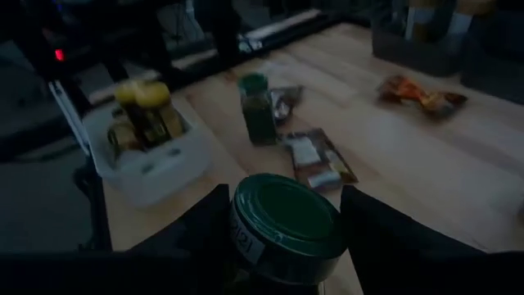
Q: I'm curious how wide the green-lidded jar seen at [284, 220] is.
Options: 0.075 m | 0.053 m | 0.038 m | 0.105 m
A: 0.038 m
Q: camera to the green-lidded jar seen at [284, 220] distance pls
Options: 0.284 m | 0.158 m | 0.087 m | 0.049 m
A: 0.087 m
